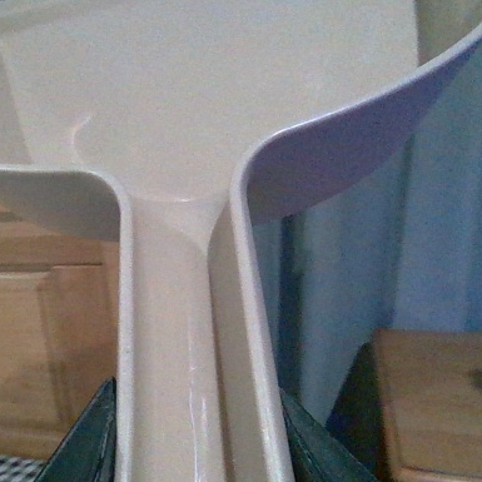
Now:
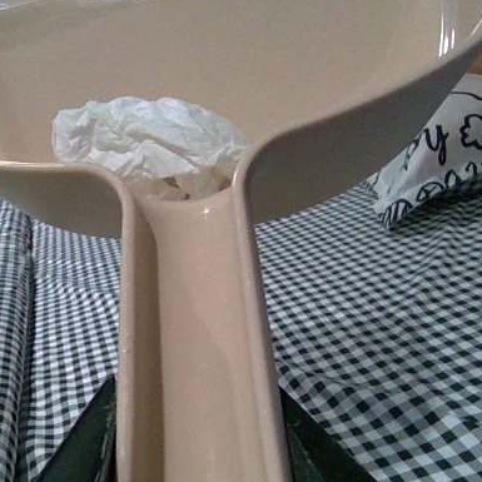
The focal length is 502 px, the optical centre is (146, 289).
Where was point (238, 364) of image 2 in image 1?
moved
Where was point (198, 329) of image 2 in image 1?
moved
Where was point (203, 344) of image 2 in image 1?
moved
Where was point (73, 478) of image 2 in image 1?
on the gripper
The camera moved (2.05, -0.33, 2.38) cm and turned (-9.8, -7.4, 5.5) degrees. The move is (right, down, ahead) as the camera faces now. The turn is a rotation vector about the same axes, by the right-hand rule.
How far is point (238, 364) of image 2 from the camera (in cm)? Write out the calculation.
Match in image 1: it moved, so can't triangulate
Depth by eye ≈ 9.2 cm
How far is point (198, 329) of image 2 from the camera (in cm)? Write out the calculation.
Match in image 1: it moved, so can't triangulate
Depth by eye ≈ 10.1 cm
